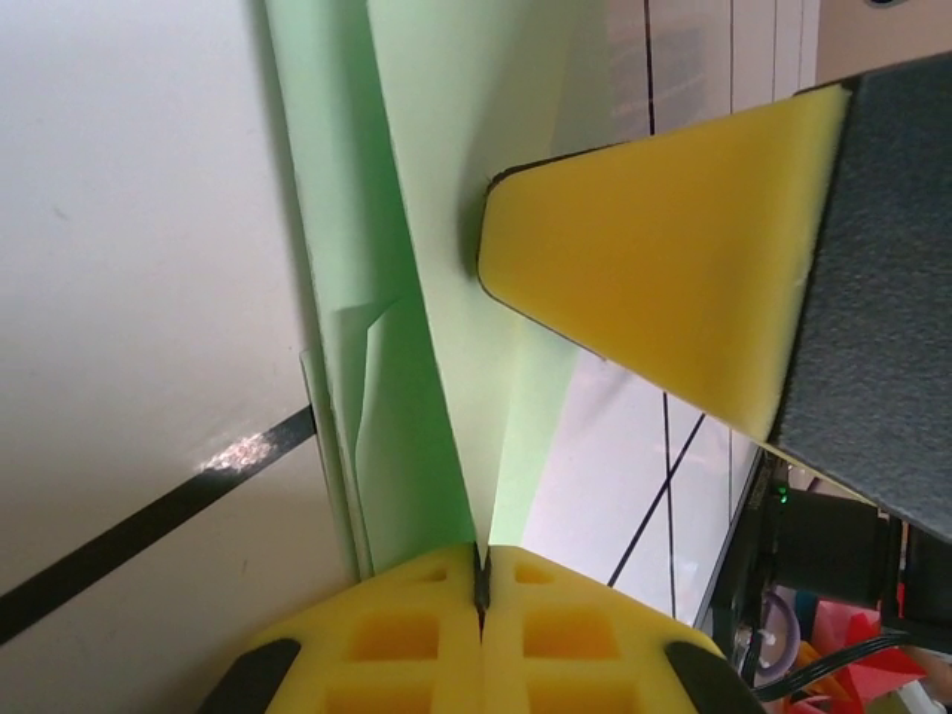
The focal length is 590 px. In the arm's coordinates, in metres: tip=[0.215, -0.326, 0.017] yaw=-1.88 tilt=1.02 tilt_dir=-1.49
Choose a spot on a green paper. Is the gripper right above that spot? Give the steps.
Green paper: pixel (391, 464)
Going straight down, the gripper lands at: (432, 558)
Gap right in the picture ≈ -0.011 m
Gap up in the picture ≈ 0.019 m
Picture right, in the arm's axes = (cos(yaw), sin(yaw)) = (cos(-1.88), sin(-1.88)) = (-0.304, -0.953)
Picture up, in the arm's axes = (-sin(yaw), cos(yaw)) = (0.953, -0.304)
Move = gap right * picture right + gap up * picture up = -0.011 * (-0.304, -0.953) + 0.019 * (0.953, -0.304) = (0.021, 0.005) m
New position = tip + move = (0.215, -0.326) + (0.021, 0.005) = (0.236, -0.321) m
Length of the move = sqrt(0.021^2 + 0.005^2) = 0.022 m
Lined up (within 0.02 m)? 0.022 >= 0.02, so no
